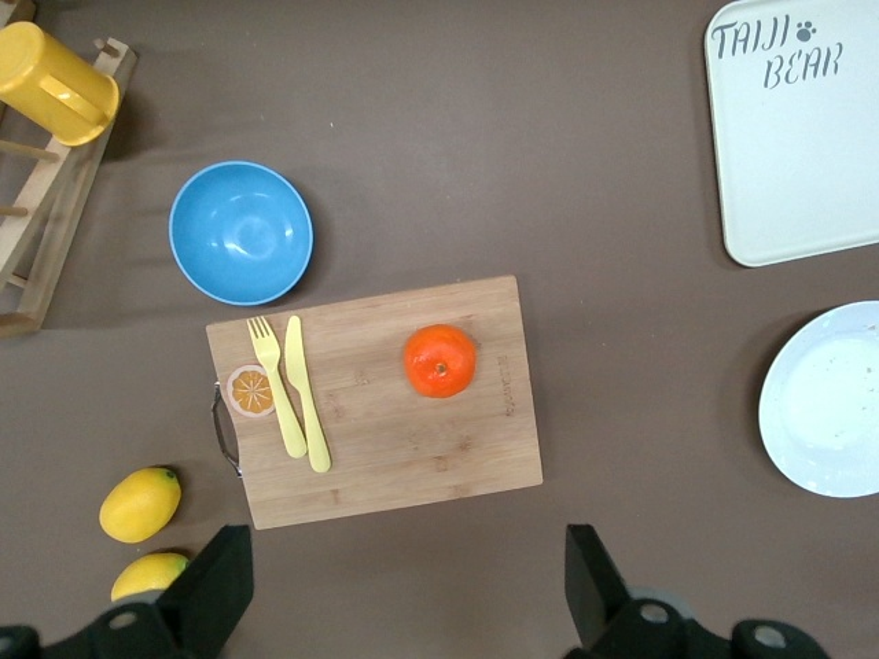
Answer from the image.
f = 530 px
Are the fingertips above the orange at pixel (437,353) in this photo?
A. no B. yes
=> A
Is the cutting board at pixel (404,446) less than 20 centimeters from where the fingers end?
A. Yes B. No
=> B
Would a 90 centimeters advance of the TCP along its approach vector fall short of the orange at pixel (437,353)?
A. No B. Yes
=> A
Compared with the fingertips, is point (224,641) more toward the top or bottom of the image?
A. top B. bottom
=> B
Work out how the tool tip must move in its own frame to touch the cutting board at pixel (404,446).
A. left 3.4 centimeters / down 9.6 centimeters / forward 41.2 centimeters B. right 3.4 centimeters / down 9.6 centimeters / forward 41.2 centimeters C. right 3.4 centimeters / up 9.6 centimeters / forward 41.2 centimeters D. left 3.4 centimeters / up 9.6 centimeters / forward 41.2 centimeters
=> A
